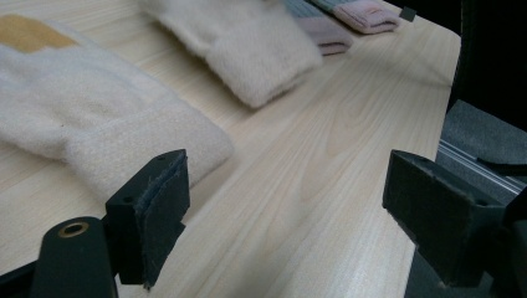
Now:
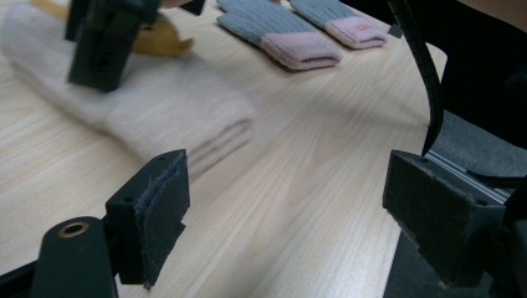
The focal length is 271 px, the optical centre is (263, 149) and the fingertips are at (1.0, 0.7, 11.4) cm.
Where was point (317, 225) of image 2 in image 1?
[332, 221]
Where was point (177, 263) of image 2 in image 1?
[186, 264]
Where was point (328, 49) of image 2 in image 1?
[338, 34]
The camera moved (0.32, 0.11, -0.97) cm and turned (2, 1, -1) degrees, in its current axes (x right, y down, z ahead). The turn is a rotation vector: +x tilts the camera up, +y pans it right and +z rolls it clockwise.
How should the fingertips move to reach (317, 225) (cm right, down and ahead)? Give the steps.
Same point in image 1: (332, 221)
Lens distortion: small
With the camera's turn undone = (332, 221) rotated by (-2, -1, 1) degrees = (326, 232)
Shift in x = 326 - 317 = 9 px, too small to triangulate
Depth ≈ 16.4 cm
Right of the camera = (x - centre x) × depth / focal length = (317 - 263) × 16.4 / 271 = 3.3 cm
Down from the camera = (y - centre y) × depth / focal length = (225 - 149) × 16.4 / 271 = 4.6 cm
From the fingertips = (right, down, depth) - fingertips = (3.3, 4.6, 16.4) - (1.0, 0.7, 11.4) = (2.3, 3.9, 5.0) cm
If I closed now, would that point be between the fingertips? no
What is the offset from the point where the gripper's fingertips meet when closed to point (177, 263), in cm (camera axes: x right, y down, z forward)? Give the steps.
Same point in image 1: (186, 264)
Lens distortion: small, but the point shifts too little to triangulate reliably
Depth ≈ 13.2 cm
Right of the camera = (x - centre x) × depth / focal length = (177 - 263) × 13.2 / 271 = -4.2 cm
Down from the camera = (y - centre y) × depth / focal length = (263 - 149) × 13.2 / 271 = 5.6 cm
From the fingertips = (right, down, depth) - fingertips = (-4.2, 5.6, 13.2) - (1.0, 0.7, 11.4) = (-5.2, 4.9, 1.8) cm
If I closed now, would that point be between the fingertips? no
